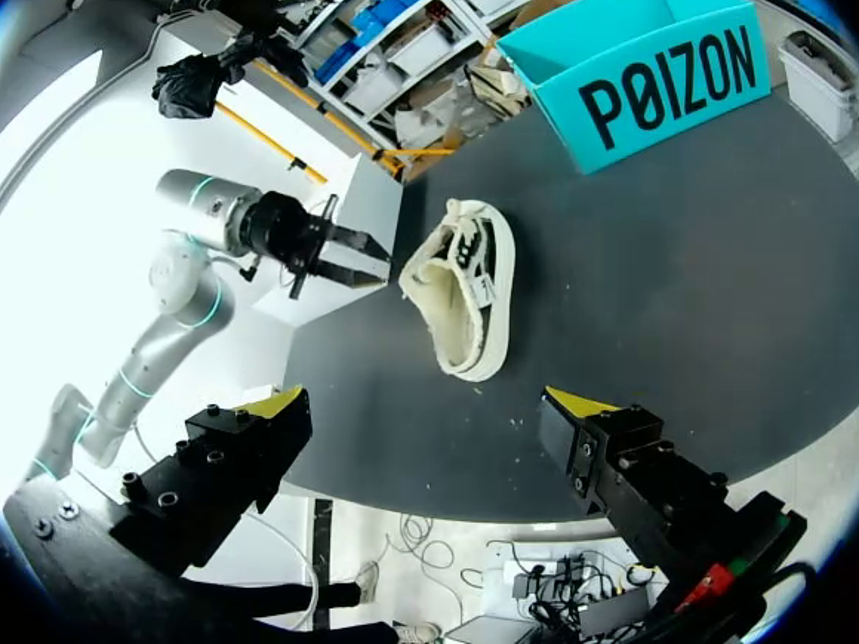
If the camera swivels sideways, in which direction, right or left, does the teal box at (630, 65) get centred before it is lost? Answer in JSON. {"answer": "right"}
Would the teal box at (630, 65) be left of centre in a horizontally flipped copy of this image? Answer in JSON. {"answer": "yes"}
